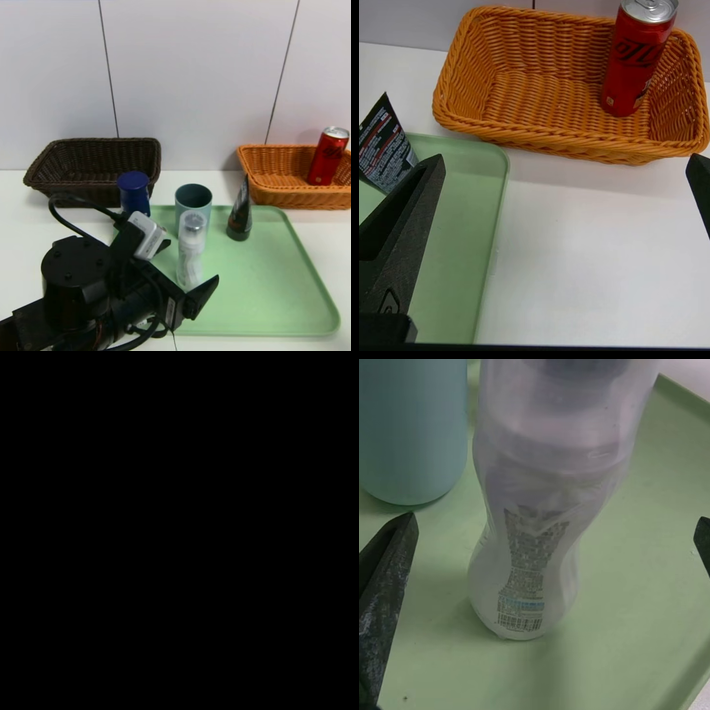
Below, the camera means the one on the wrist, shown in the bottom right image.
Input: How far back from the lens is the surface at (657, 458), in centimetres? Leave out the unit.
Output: 26.7
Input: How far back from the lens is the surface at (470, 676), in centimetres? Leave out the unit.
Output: 16.6
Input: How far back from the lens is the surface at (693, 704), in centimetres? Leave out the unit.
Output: 17.2
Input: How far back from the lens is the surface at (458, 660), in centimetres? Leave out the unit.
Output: 16.9
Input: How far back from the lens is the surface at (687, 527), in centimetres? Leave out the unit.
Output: 23.3
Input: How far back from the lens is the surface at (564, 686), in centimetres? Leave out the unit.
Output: 16.9
